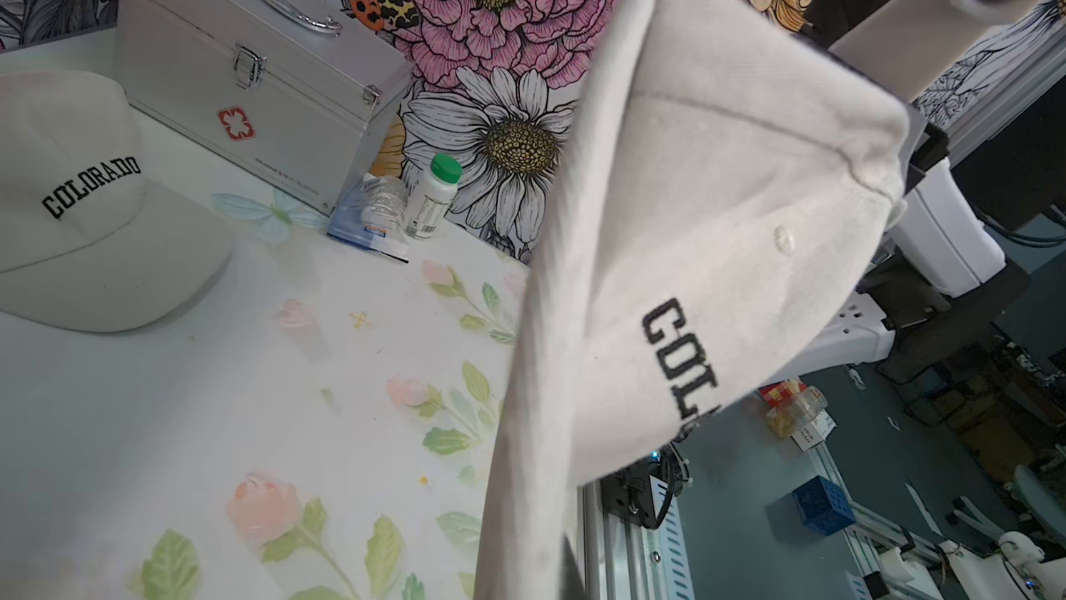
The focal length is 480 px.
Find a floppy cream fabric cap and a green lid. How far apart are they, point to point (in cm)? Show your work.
Floppy cream fabric cap: at (18, 211), depth ≈ 35.7 cm
Green lid: at (446, 167), depth ≈ 61.0 cm
Gap in the image plane ≈ 28.5 cm
Depth gap = 61.0 − 35.7 = 25.3 cm
Straight-line distance = √(gap in the image plane² + depth gap²) = √(28.5² + 25.3²) = 38.1 cm
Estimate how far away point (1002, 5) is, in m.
0.210
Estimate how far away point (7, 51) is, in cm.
51.7
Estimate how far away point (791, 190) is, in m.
0.123
